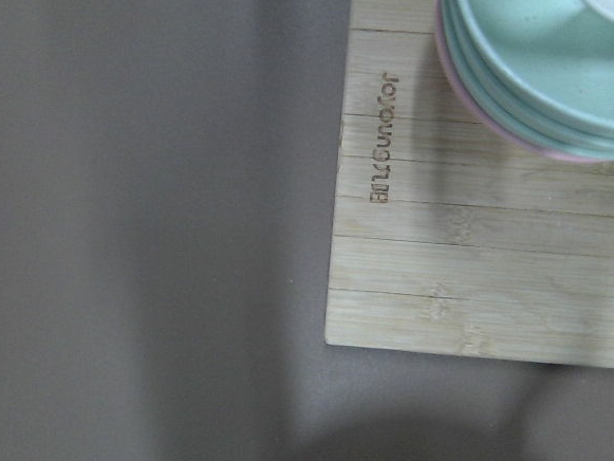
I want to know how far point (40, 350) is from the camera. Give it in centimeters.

That's 31.3 centimeters.

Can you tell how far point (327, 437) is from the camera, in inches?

Close to 12.1 inches.

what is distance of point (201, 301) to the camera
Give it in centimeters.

About 30.3 centimeters.

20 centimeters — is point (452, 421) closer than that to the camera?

No

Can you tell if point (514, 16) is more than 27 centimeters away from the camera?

No

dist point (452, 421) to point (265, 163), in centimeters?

I'd say 19.6 centimeters.

